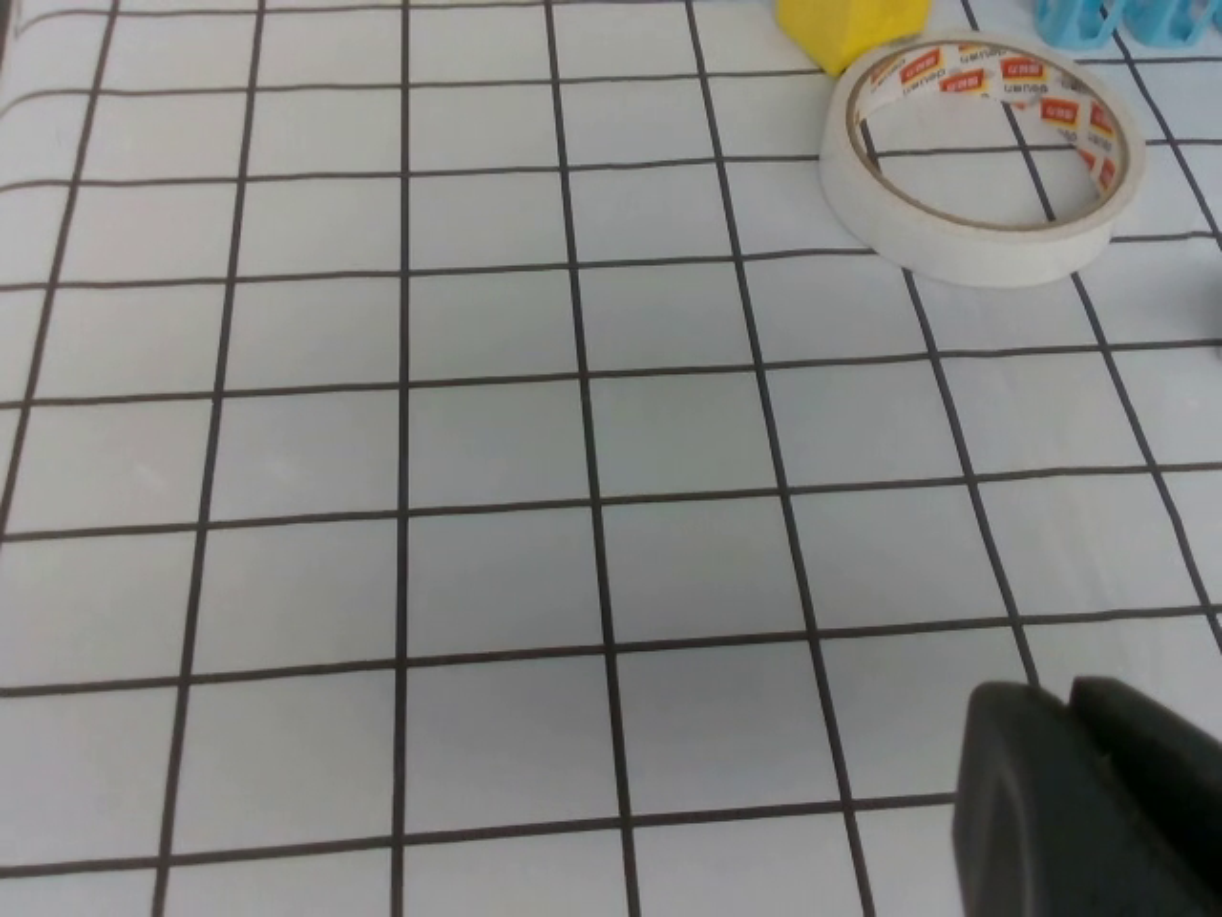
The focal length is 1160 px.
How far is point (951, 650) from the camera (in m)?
0.281
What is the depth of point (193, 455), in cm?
30.4
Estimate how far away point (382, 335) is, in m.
0.329
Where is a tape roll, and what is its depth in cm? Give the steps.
Position in the image: (982, 163)
Endpoints: (826, 122), (1134, 199)
Size in the image = sqrt((1134 - 826)^2 + (199 - 122)^2) = 317 px
Actual size: about 9.3 cm
Depth = focal length * actual size / size in the image = 1160 * 9.3 / 317 = 34.0 cm
